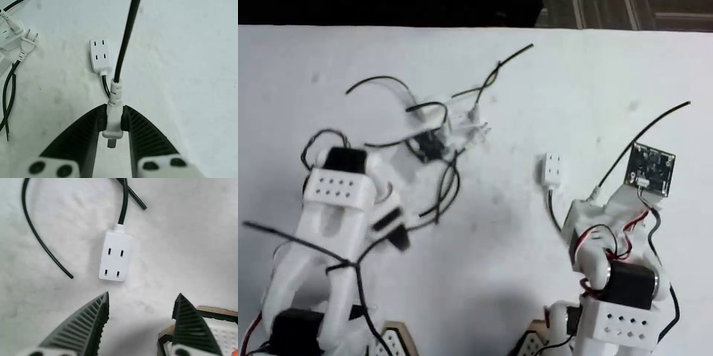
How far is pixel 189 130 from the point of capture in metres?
0.217

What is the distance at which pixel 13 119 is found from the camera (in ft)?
0.840

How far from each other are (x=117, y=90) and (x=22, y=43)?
23.1cm

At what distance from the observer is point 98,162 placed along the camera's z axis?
226mm

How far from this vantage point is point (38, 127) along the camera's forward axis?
248mm

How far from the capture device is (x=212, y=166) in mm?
204

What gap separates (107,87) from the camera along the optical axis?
0.245 meters

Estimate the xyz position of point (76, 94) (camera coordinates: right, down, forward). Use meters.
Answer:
(-0.060, 0.011, 0.251)

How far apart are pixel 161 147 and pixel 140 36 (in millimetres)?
199

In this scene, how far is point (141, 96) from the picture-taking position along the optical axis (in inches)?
9.28

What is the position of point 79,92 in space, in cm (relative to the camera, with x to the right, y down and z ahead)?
(-5.5, 0.8, 25.0)

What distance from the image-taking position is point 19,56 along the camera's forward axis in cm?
27.6

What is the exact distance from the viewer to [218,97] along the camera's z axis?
22.0 centimetres

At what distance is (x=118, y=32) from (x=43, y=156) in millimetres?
220

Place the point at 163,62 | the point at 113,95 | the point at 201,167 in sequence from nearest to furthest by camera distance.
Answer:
the point at 113,95
the point at 201,167
the point at 163,62

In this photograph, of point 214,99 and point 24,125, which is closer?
point 214,99

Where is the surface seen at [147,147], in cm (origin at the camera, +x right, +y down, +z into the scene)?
(1.6, 3.2, 9.0)

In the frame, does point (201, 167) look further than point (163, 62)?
No

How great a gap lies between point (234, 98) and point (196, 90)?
0.047 m

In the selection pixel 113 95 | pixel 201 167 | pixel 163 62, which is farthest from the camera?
pixel 163 62

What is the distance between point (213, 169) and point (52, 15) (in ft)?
1.069

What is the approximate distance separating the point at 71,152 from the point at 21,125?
0.208 metres
